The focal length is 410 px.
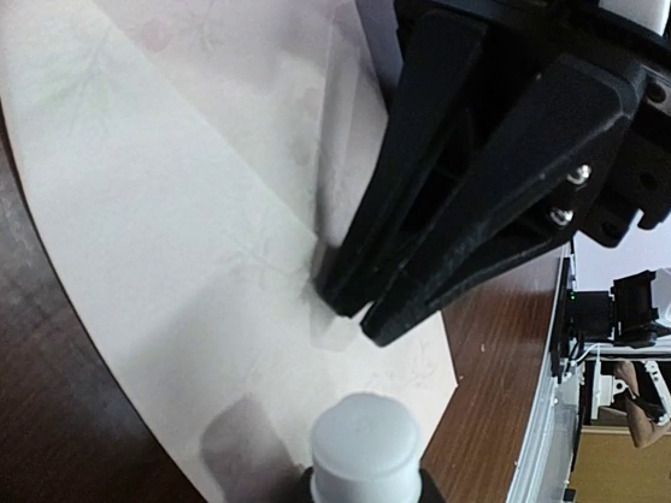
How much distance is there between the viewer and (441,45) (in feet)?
0.281

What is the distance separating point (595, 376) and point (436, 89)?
1427 millimetres

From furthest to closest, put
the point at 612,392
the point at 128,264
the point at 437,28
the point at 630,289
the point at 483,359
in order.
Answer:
the point at 612,392 > the point at 630,289 > the point at 483,359 > the point at 437,28 > the point at 128,264

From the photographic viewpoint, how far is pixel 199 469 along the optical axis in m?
0.068

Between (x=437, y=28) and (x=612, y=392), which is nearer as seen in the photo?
(x=437, y=28)

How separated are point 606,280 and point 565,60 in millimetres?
722

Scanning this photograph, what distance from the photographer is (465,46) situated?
0.272 feet

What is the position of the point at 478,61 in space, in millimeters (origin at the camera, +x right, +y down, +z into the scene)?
(33, -45, 83)

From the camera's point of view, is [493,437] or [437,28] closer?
[437,28]

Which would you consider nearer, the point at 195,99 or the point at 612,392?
the point at 195,99

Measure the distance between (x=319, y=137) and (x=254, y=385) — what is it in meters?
0.065

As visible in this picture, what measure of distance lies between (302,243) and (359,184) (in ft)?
0.103

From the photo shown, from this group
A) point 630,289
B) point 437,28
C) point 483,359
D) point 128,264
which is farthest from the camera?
point 630,289

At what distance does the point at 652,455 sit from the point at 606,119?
3.074 meters

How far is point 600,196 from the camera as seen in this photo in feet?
0.338

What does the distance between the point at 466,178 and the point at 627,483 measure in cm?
293.8

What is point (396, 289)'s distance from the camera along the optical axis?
0.284ft

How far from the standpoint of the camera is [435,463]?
0.491ft

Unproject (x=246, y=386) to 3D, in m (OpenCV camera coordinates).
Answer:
(-0.019, 0.028, 0.080)

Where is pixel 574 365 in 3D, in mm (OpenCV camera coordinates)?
(350, 165, 508)

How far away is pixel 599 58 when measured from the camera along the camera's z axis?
6.9cm

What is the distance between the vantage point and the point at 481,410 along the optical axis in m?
0.198

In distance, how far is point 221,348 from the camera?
0.076 meters
